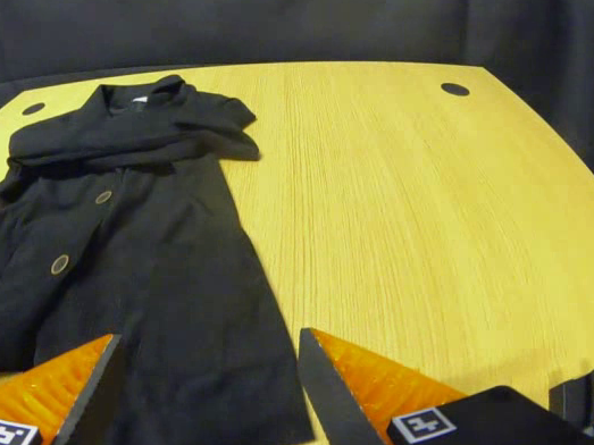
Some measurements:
What is the depth separation between the surface at (453, 372) and the surface at (324, 8), the farther of the two in centimeters? Number only.
46.1
Estimate depth: the surface at (315, 232). (in centimeters) Number only.
35.2
In terms of distance to the camera, which is greater: the surface at (155, 129) or the surface at (31, 60)?
surface at (31, 60)
Estimate how far the surface at (152, 367) lies from the surface at (453, 372) in the physical scene. (in centimeters) Number only.
22.3
